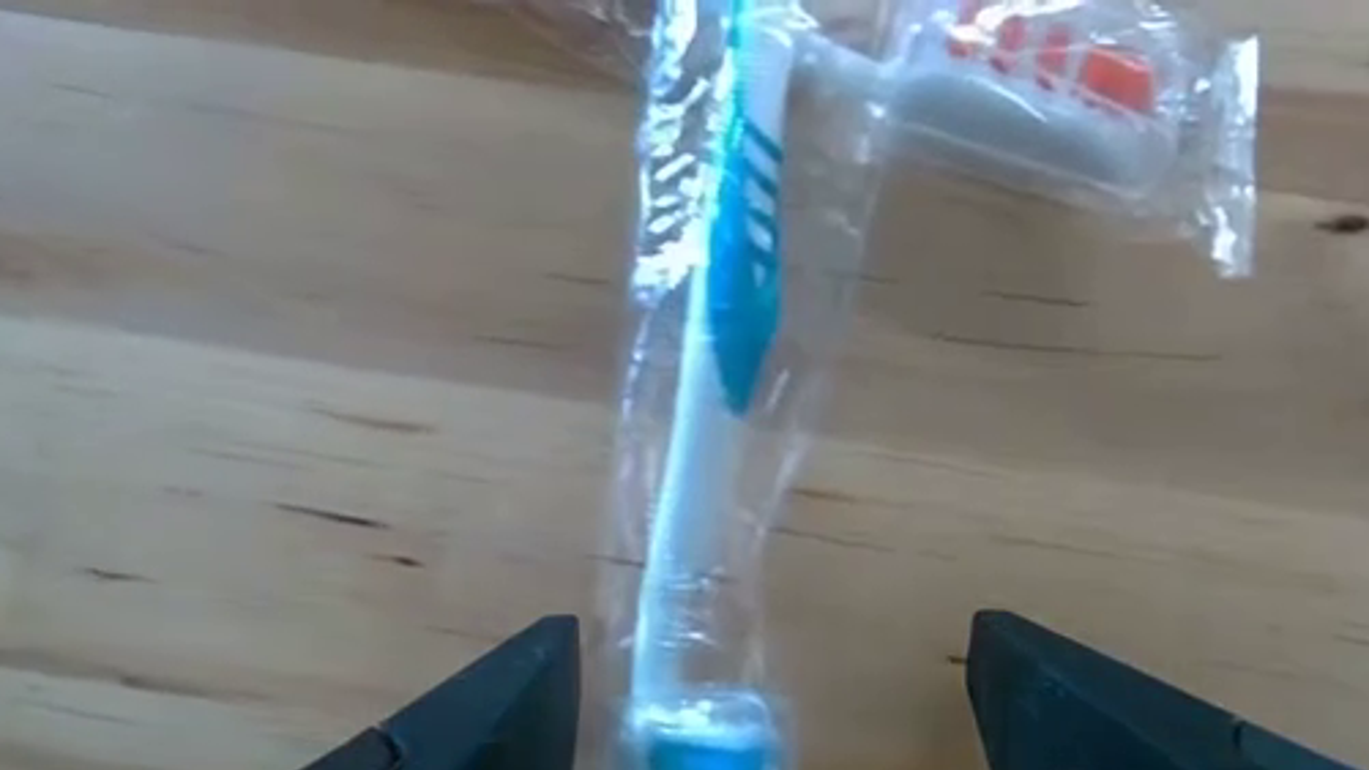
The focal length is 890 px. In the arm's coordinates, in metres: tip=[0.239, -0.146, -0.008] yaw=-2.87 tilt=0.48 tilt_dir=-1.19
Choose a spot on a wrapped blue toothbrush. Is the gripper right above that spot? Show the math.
Wrapped blue toothbrush: at (703, 465)
Going straight down, the gripper lands at: (791, 639)
Error right in the image ≈ -0.011 m
Error up in the image ≈ 0.022 m
Image right, in the arm's axes = (cos(yaw), sin(yaw)) = (cos(-2.87), sin(-2.87)) = (-0.963, -0.268)
Image up, in the arm's axes = (-sin(yaw), cos(yaw)) = (0.268, -0.963)
Move = error right · image right + error up · image up = -0.011 · (-0.963, -0.268) + 0.022 · (0.268, -0.963) = (0.016, -0.018) m
New position = tip + move = (0.239, -0.146) + (0.016, -0.018) = (0.255, -0.164) m
Distance to move = √(0.016² + (-0.018)²) = 0.024 m
Lined up (within 0.02 m)? 0.024 ≥ 0.02, so no
